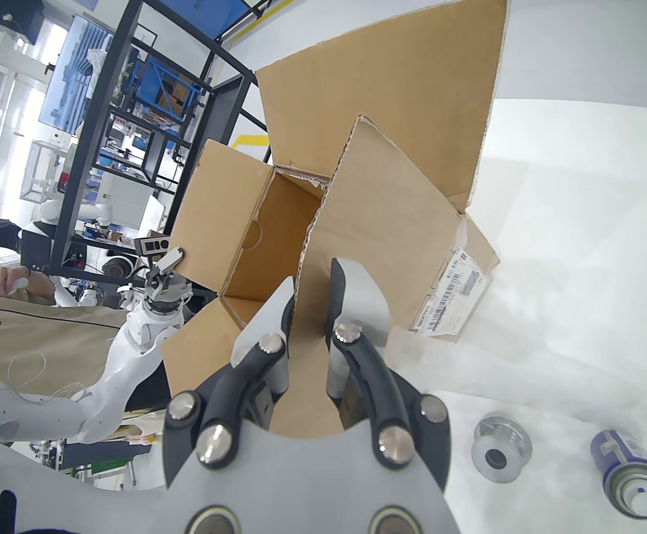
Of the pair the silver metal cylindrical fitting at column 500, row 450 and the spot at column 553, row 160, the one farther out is the spot at column 553, row 160.
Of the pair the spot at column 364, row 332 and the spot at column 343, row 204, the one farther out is the spot at column 343, row 204.
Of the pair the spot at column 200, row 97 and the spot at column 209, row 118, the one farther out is the spot at column 200, row 97.
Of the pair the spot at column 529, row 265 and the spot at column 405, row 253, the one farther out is the spot at column 529, row 265.
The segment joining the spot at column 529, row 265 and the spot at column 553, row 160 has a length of 14.0 centimeters.
